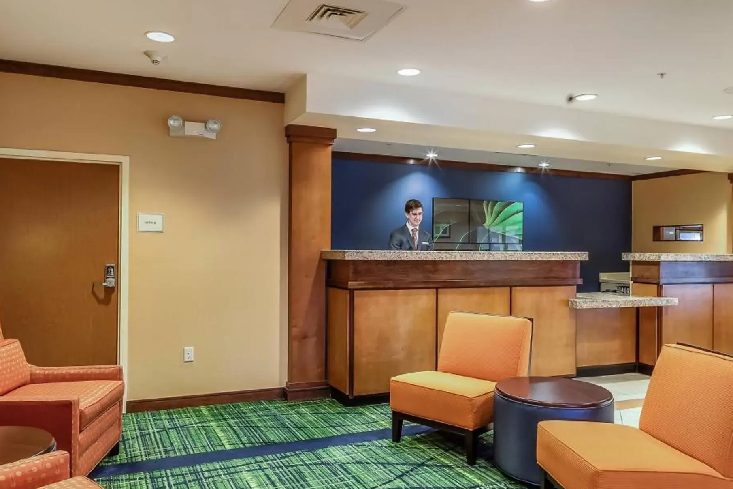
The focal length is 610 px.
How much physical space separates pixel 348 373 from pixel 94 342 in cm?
195

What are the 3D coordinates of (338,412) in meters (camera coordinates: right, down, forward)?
(-0.22, 1.31, 4.64)

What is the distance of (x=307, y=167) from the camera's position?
516 centimetres

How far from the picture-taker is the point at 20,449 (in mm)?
2296

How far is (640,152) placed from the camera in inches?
249

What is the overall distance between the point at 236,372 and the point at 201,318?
537 millimetres

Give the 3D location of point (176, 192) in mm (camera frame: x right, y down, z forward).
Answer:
(-1483, -392, 4786)

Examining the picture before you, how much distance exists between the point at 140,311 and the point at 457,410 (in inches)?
102

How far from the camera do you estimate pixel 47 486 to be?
190 cm

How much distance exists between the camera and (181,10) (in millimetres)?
3498

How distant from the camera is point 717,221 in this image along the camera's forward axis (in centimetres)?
865

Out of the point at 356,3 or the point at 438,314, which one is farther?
the point at 438,314

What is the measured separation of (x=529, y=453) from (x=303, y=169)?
3.00 meters

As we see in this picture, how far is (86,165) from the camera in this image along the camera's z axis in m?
4.59

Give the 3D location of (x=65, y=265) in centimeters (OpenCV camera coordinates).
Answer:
(-222, 16, 448)

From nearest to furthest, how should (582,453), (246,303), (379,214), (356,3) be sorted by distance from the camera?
(582,453), (356,3), (246,303), (379,214)

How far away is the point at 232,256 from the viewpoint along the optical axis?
4949mm

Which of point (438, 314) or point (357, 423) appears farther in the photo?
point (438, 314)

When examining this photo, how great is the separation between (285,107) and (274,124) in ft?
0.55

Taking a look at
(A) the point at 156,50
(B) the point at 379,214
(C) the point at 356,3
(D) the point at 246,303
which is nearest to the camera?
(C) the point at 356,3

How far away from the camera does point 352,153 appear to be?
323 inches

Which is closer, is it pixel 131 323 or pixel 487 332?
pixel 487 332

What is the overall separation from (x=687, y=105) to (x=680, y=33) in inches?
77.5
